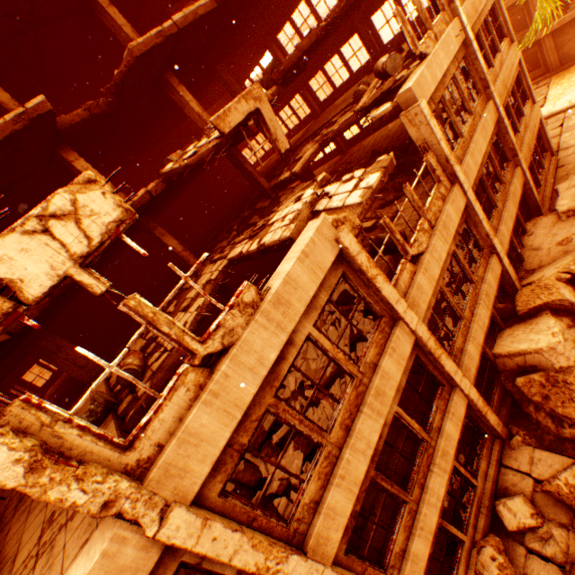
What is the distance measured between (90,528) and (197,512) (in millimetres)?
1435

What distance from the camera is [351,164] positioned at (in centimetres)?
1366

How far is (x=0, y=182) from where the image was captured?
8.03 metres

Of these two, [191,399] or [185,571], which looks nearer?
[191,399]

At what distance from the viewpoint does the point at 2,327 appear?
9.69ft

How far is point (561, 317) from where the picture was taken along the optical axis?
342 inches

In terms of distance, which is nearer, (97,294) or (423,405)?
(97,294)

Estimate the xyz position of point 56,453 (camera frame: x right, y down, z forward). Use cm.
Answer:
(-243, 174, 303)

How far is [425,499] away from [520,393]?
4921mm

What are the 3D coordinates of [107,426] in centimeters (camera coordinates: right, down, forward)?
(-378, 293, 604)

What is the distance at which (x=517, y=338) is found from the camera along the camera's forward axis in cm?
885

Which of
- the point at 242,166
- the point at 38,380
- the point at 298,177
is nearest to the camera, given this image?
the point at 298,177

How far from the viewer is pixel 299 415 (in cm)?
488

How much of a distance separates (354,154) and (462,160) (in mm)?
10595

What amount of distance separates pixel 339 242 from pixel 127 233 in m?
8.64

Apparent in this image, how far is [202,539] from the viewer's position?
12.0 feet

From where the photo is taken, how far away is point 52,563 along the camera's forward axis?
149 inches

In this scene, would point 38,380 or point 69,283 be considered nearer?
point 69,283

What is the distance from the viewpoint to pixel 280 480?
5130mm

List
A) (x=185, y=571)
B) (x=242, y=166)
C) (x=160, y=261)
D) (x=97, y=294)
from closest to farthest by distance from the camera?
1. (x=97, y=294)
2. (x=185, y=571)
3. (x=242, y=166)
4. (x=160, y=261)

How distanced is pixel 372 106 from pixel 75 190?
9045mm

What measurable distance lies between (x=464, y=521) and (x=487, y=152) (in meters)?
11.7

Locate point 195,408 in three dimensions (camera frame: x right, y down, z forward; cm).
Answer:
(-121, 159, 380)
